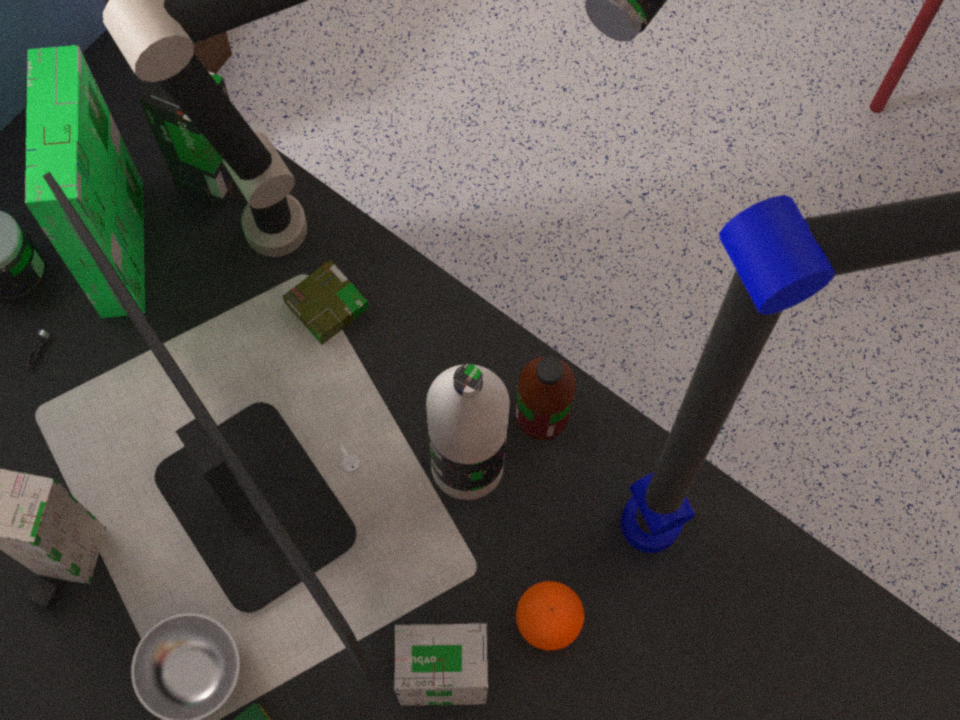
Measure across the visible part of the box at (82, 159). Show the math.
True size: about 29.6 cm
Edge pixels: (80, 50), (86, 294)
Size in the image = sqrt((86 - 80)^2 + (294 - 50)^2) = 244 px
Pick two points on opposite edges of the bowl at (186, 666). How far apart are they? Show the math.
True size: about 11.9 cm
Edge pixels: (132, 666), (239, 666)
Size in the image = 239 - 132 = 107 px
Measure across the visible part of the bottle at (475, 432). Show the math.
True size: about 8.3 cm
Edge pixels: (428, 432), (506, 432)
Size in the image = 506 - 428 = 78 px
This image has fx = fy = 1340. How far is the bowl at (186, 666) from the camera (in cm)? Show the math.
Depth = focal length * true size / size in the image = 1340 * 11.9 / 107 = 149.0 cm
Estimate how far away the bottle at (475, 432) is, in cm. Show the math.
Depth = focal length * true size / size in the image = 1340 * 8.3 / 78 = 142.6 cm
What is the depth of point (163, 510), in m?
1.61
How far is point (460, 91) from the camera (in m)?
2.69
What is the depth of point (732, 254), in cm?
87.7
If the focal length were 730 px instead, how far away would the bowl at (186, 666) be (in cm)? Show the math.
Depth = focal length * true size / size in the image = 730 * 11.9 / 107 = 81.2 cm
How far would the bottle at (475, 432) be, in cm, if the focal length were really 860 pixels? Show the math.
Depth = focal length * true size / size in the image = 860 * 8.3 / 78 = 91.5 cm
